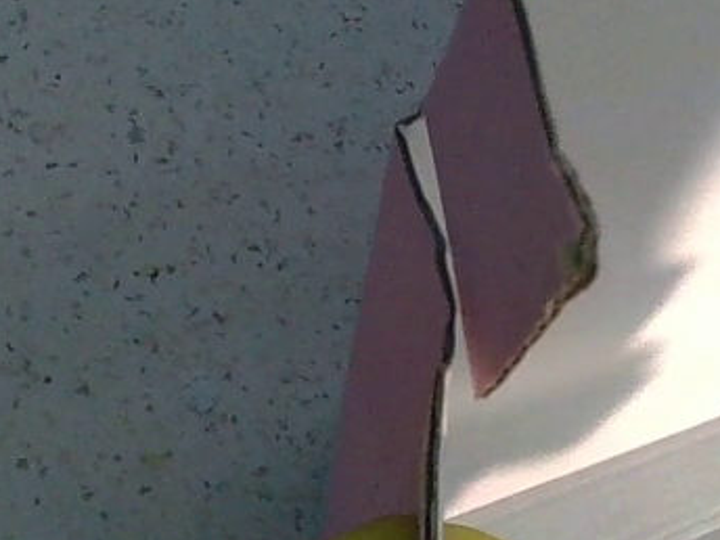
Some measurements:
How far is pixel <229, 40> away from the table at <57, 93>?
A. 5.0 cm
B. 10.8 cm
A
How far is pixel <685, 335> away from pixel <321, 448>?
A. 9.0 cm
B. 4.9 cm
A
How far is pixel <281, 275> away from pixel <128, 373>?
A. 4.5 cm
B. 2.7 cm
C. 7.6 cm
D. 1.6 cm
A
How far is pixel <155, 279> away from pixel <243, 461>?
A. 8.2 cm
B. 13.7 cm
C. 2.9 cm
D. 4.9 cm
D
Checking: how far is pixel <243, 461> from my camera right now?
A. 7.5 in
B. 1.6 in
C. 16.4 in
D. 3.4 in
A
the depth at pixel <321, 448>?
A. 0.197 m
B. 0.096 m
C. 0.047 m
A
